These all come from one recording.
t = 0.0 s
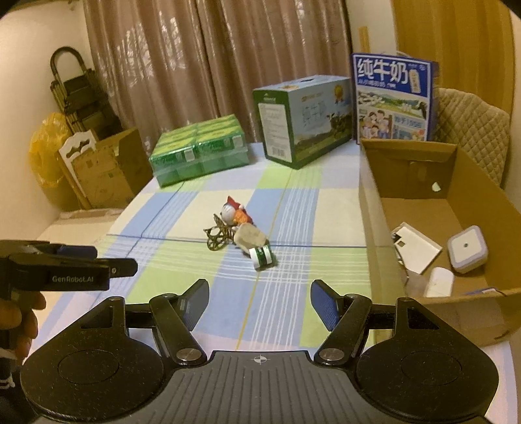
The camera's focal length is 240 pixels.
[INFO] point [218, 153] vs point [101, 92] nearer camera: point [218, 153]
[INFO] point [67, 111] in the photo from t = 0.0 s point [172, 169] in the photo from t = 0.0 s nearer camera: point [172, 169] in the photo from t = 0.0 s
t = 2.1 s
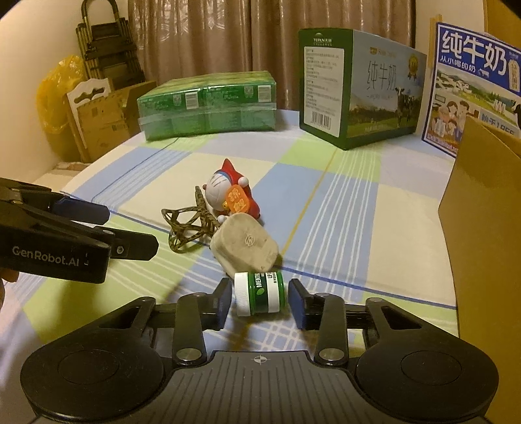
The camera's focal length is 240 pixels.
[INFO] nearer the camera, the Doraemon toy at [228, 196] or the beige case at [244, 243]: the beige case
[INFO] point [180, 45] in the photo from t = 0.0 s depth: 1.232 m
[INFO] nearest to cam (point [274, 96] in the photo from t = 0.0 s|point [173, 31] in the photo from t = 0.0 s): point [274, 96] in the photo from t = 0.0 s
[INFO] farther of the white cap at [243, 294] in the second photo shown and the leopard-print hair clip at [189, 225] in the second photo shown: the leopard-print hair clip
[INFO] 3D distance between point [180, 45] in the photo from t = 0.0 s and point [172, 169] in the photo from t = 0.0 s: 1.238 m
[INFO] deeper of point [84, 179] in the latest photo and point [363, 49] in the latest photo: point [84, 179] in the latest photo
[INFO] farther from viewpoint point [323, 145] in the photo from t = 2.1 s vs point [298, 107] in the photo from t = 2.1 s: point [298, 107] in the photo from t = 2.1 s
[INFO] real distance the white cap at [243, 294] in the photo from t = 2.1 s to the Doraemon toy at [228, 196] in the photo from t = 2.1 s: 0.106 m
